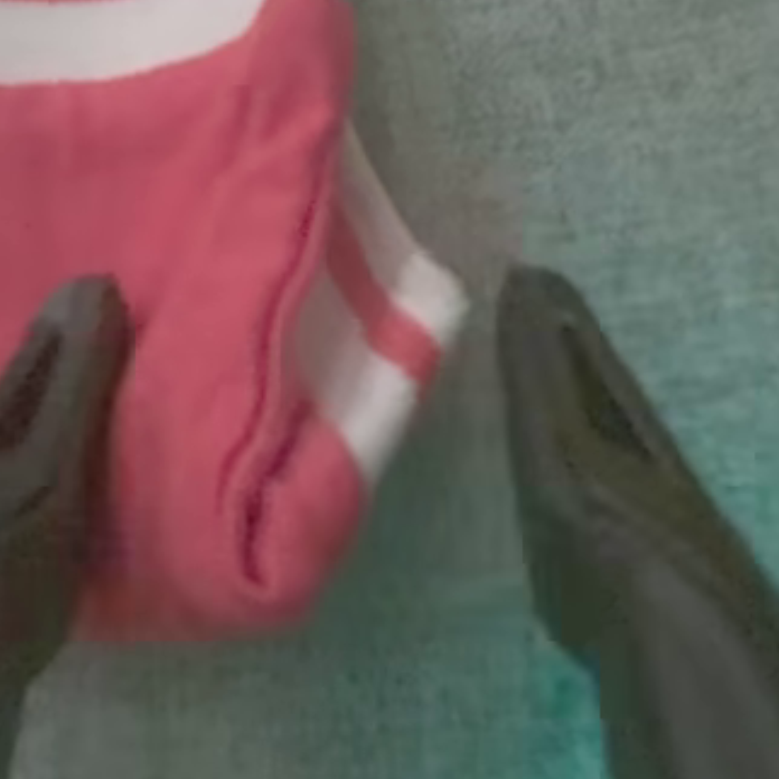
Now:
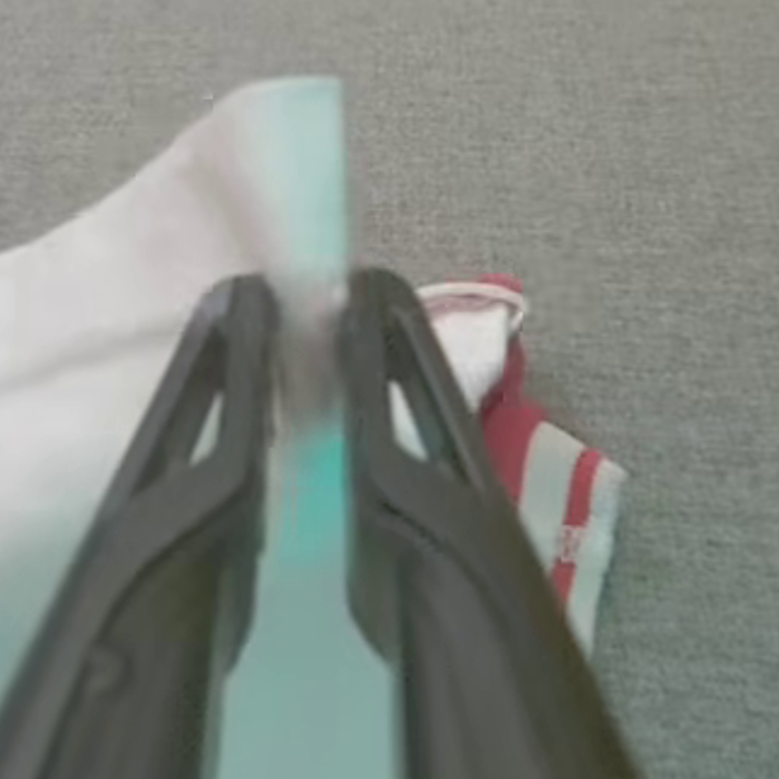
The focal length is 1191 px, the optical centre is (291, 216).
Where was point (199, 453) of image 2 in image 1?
on the gripper
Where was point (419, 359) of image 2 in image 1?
on the gripper
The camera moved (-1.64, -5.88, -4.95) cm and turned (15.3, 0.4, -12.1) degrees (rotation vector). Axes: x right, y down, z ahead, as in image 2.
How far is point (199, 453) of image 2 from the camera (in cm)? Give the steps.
In image 1: it moves with the camera, so can't triangulate
Estimated depth ≈ 8.7 cm
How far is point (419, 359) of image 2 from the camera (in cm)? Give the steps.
In image 1: it moves with the camera, so can't triangulate
Estimated depth ≈ 8.9 cm
